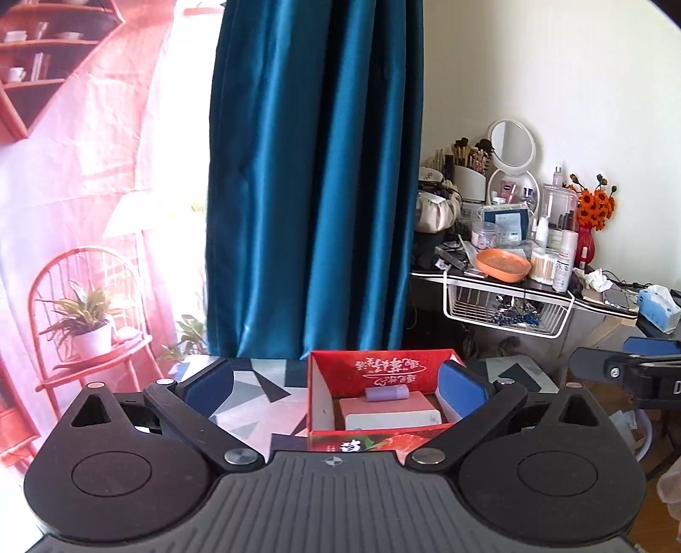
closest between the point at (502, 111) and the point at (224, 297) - The point at (224, 297).
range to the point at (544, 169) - 98 centimeters.
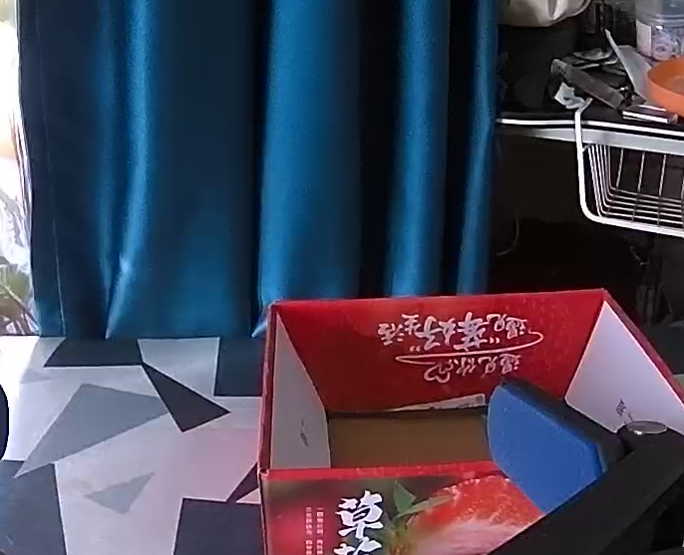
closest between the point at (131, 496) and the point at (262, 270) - The point at (131, 496).
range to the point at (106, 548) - 54 centimeters.
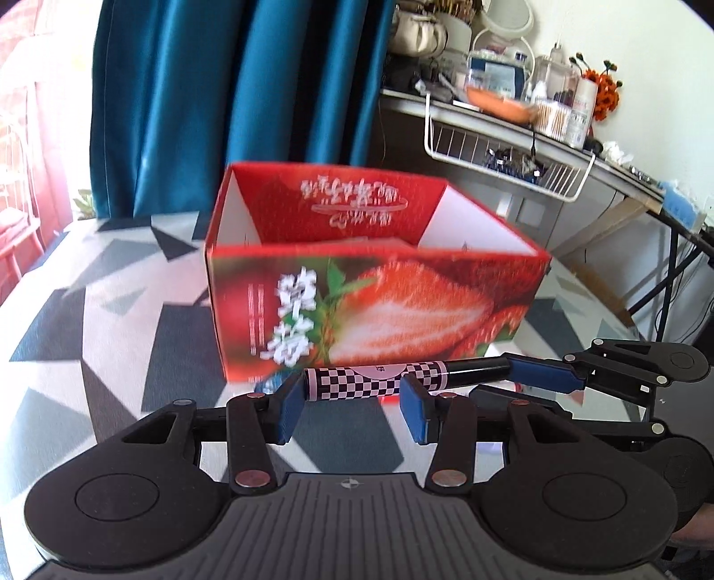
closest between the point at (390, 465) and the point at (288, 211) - The point at (390, 465).
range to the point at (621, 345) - 16 centimeters.
